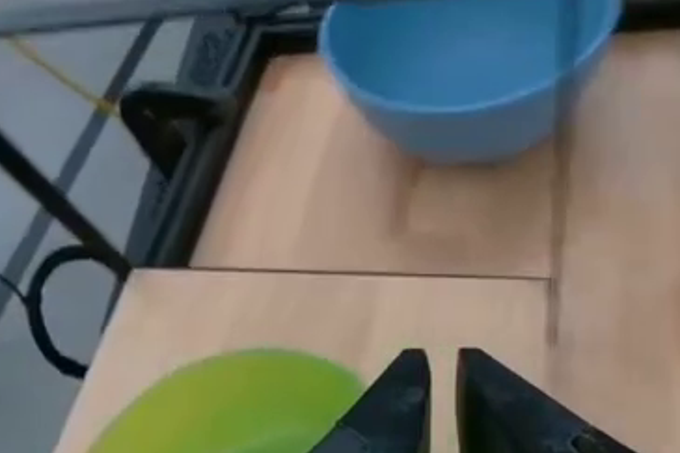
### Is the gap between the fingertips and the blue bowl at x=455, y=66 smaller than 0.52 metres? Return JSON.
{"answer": true}

